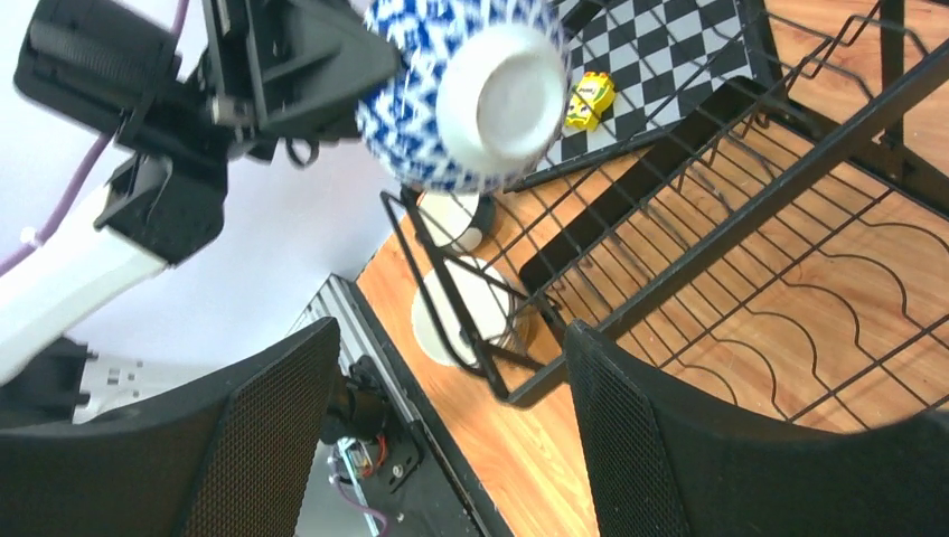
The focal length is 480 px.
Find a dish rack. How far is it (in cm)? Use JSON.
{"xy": [733, 276], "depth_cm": 43.5}
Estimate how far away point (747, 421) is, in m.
0.073
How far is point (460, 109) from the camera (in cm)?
19.7
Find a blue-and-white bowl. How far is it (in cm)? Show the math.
Pixel: (459, 142)
Edges: (366, 96), (566, 96)
Span in pixels = 566 - 366 = 200 px
Actual span ≈ 8.8 cm
Depth = focal length * actual span / span in pixels = 480 * 8.8 / 200 = 21.1 cm
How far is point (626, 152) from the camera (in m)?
0.551
